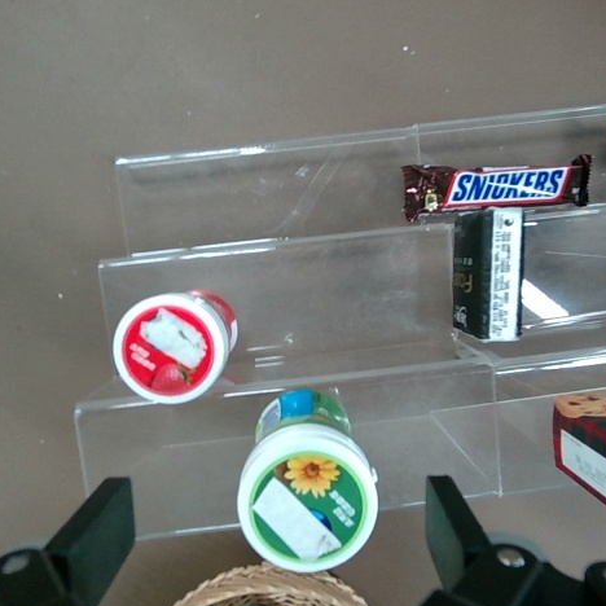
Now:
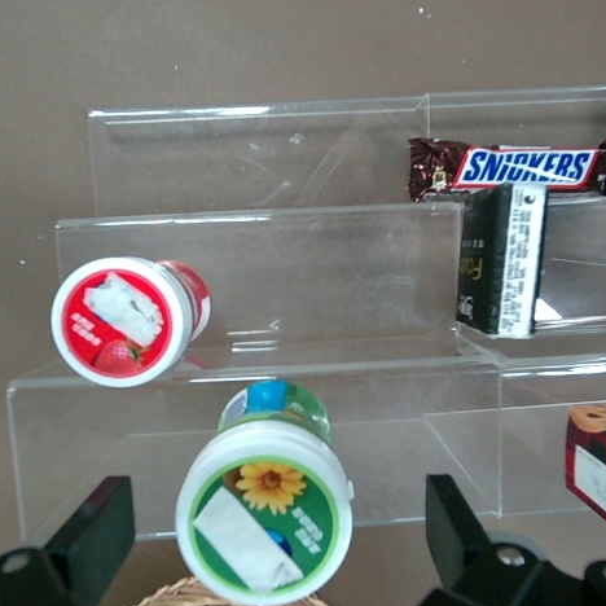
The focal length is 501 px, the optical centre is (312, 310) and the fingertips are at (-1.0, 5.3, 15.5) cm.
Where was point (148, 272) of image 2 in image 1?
[191, 306]
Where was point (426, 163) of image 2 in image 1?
[419, 187]
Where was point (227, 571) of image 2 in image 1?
[281, 545]
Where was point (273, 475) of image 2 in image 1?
[313, 466]
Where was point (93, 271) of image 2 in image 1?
[146, 308]
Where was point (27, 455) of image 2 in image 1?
[94, 466]
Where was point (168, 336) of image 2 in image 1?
[212, 358]
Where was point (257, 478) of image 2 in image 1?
[301, 469]
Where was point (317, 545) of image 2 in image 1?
[351, 520]
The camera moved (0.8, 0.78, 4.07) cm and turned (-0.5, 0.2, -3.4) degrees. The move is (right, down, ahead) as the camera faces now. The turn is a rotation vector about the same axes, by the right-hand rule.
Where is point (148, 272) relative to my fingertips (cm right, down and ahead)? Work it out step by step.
Same point in image 1: (191, 306)
Lens distortion: small
Without the rotation = (191, 306) rotated by (0.5, -0.2, 3.4) degrees = (190, 294)
Disparity in x = 190 − 148 = 42 px
Pixels from centre = 190 − 312 = -122 px
Depth = (focal length × move right − pixels from centre × move ahead) / disparity = (501 × 0.8 − (-122) × 4.07) / 42 = (400.8 − (-496.54)) / 42 = 897.34 / 42 = 21.4 cm
Right of the camera = (x − centre x) × depth / focal length = (148 − 312) × 21.4 / 501 = -7.0 cm
Down from the camera = (y − centre y) × depth / focal length = (272 − 310) × 21.4 / 501 = -1.6 cm
Offset = (right, down, depth) − fingertips = (-7.0, -1.6, 21.4) − (-1.0, 5.3, 15.5) = (-6.0, -6.9, 5.9) cm
If I closed now, would that point be between the fingertips? no
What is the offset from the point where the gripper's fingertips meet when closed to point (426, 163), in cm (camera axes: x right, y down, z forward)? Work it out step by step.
Same point in image 1: (419, 187)
Lens distortion: small
Without the rotation = (419, 187) rotated by (0.5, -0.2, 3.4) degrees = (425, 189)
Disparity in y = 189 − 163 = 26 px
Pixels from centre = 189 − 310 = -121 px
Depth = (focal length × move down − pixels from centre × move ahead) / disparity = (501 × 0.78 − (-121) × 4.07) / 26 = (390.78 − (-492.47)) / 26 = 883.25 / 26 = 34.0 cm
Right of the camera = (x − centre x) × depth / focal length = (426 − 312) × 34.0 / 501 = 7.7 cm
Down from the camera = (y − centre y) × depth / focal length = (163 − 310) × 34.0 / 501 = -10.0 cm
Offset = (right, down, depth) − fingertips = (7.7, -10.0, 34.0) − (-1.0, 5.3, 15.5) = (8.7, -15.3, 18.5) cm
If I closed now, would that point be between the fingertips? no
